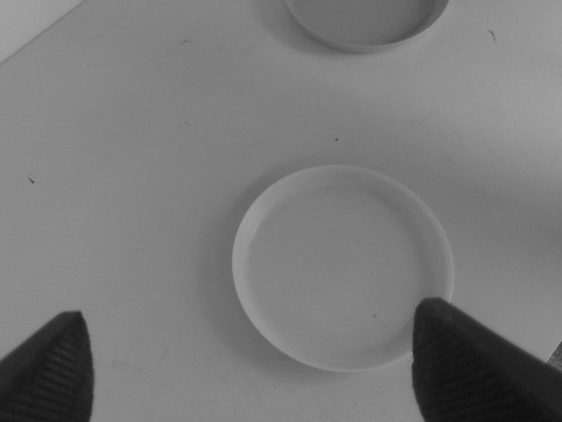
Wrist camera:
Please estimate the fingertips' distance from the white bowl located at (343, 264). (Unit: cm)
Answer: 35.4 cm
